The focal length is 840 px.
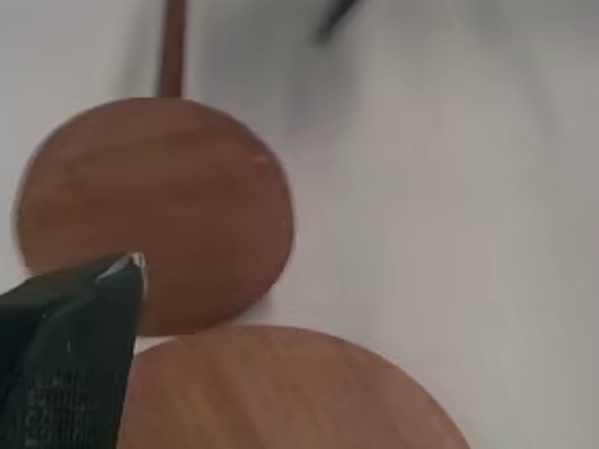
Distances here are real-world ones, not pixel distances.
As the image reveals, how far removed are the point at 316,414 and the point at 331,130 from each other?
14.5 centimetres

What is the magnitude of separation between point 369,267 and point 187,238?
0.076 meters

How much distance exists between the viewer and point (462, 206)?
0.330 metres

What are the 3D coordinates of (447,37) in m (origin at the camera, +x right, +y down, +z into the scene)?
(0.074, -0.093, 0.411)

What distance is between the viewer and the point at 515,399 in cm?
26.9

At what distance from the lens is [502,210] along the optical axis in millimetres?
330

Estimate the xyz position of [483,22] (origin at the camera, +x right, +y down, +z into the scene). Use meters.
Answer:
(0.094, -0.103, 0.421)

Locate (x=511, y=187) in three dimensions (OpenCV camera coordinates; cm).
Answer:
(8.7, -1.5, 33.9)

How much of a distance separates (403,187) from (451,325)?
70 millimetres

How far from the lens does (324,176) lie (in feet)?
1.119

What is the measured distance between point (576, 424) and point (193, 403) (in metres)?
0.120

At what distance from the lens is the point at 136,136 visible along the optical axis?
24.7 cm

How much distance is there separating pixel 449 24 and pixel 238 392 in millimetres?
239

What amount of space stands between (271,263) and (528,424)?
0.096m

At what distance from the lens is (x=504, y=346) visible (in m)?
0.283

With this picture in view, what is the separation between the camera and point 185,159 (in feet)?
0.824

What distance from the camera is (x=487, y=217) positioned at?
1.071ft

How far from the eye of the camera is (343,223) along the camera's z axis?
12.76 inches
